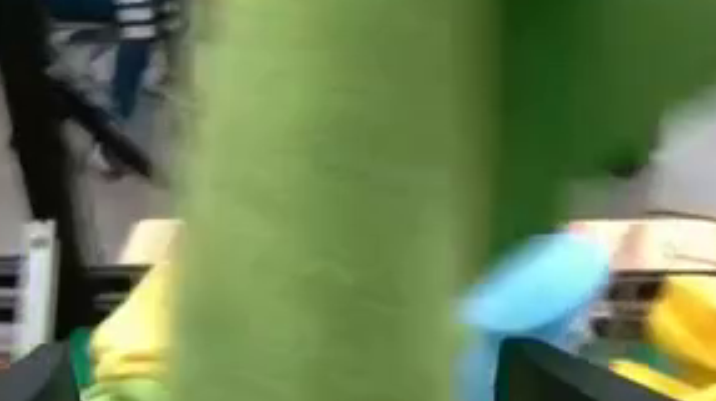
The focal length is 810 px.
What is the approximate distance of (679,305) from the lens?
1.968 feet

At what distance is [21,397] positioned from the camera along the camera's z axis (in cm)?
8.1

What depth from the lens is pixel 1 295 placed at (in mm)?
709

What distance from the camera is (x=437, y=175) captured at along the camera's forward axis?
9.5 centimetres

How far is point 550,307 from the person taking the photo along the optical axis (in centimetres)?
33.3
